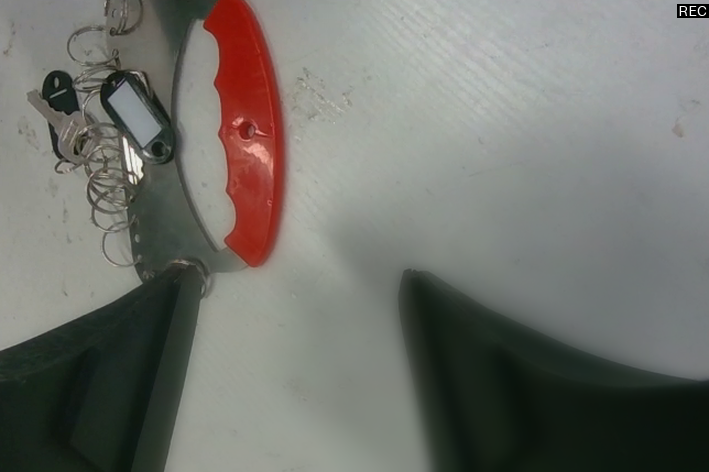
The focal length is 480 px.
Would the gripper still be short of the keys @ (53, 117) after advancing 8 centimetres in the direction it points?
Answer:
yes
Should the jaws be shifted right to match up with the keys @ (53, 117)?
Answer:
no
